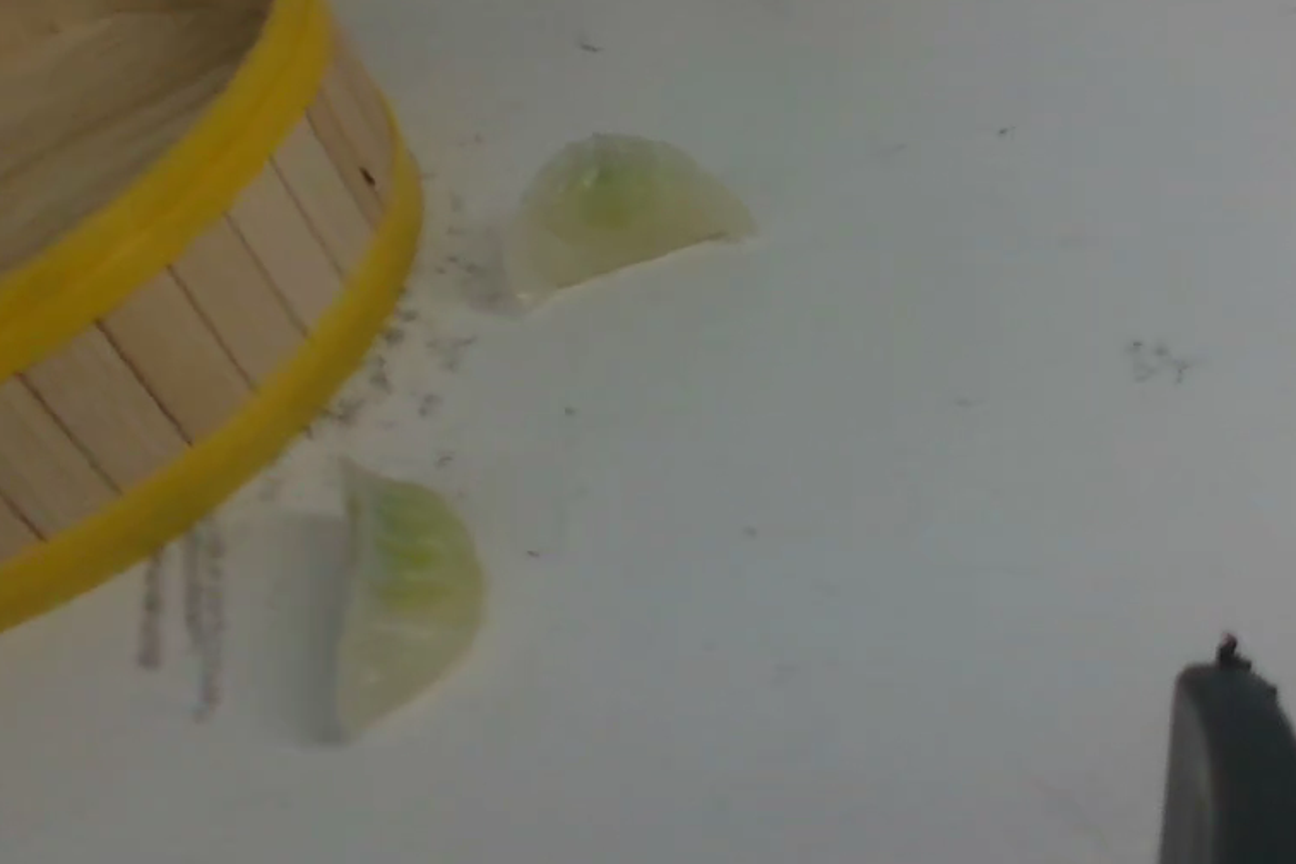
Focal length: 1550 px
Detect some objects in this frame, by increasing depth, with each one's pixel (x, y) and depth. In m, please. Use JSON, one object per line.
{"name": "green object", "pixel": [415, 606], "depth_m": 0.299}
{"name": "green object", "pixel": [603, 204], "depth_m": 0.373}

